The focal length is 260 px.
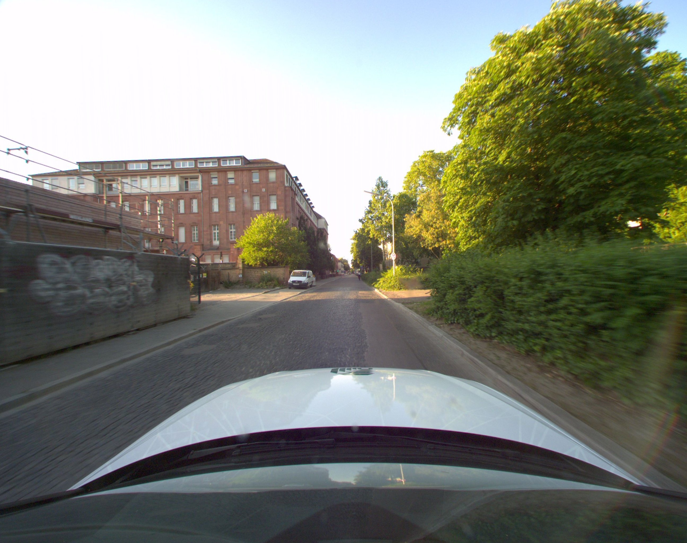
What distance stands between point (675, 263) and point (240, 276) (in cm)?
2935

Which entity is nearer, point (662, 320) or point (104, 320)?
point (662, 320)

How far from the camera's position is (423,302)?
10555 mm

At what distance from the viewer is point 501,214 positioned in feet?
34.1

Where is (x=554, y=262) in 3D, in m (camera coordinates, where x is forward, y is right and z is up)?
(3.97, 3.18, 0.12)

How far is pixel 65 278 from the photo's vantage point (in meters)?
5.24

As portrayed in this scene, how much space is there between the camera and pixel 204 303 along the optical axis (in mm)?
13446

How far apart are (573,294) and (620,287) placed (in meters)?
0.52

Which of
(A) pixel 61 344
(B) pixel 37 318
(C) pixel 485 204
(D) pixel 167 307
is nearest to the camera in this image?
(B) pixel 37 318

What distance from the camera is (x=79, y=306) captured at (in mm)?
5503

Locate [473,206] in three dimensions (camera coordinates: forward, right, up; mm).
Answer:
(10658, 5182, 2574)

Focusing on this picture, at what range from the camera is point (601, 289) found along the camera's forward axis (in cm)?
318

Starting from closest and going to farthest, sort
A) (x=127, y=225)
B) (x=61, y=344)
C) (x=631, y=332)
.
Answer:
(x=631, y=332), (x=61, y=344), (x=127, y=225)

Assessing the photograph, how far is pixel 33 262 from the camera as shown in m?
4.74

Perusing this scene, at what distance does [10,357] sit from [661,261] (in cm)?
934

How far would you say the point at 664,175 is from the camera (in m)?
8.29

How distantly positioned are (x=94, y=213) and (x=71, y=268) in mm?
8098

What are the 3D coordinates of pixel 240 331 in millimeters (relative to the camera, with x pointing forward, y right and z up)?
(6935, -2919, -1645)

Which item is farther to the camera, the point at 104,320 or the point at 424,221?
the point at 424,221

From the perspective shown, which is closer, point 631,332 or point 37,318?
point 631,332

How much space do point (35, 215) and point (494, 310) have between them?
45.8 ft

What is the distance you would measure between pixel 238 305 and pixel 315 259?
31.5 metres

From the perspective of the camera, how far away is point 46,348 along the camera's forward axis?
4.89 metres
